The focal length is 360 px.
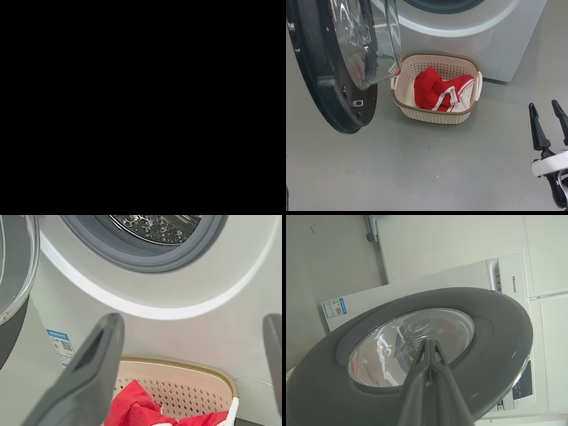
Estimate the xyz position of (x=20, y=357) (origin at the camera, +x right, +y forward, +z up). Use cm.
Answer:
(-33.3, 102.0, -10.3)

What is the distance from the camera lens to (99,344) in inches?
3.91

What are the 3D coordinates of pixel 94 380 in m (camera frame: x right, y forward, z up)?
(-0.012, 0.088, -0.015)

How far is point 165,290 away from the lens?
1.849 ft

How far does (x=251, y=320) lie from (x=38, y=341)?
0.730 m

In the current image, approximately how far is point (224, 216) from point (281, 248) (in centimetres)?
8.7

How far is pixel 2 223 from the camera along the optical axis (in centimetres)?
44.8

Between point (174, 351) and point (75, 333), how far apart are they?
231mm

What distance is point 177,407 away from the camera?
0.634 metres

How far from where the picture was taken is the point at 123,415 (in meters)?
0.529

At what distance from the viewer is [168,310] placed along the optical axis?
0.571m

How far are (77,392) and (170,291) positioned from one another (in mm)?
483

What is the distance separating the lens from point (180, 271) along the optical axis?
1.748 ft

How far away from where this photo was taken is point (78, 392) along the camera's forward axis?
0.084 meters

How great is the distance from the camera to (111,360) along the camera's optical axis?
0.098m

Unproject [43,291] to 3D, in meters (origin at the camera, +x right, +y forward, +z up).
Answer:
(-0.189, 0.713, 0.056)
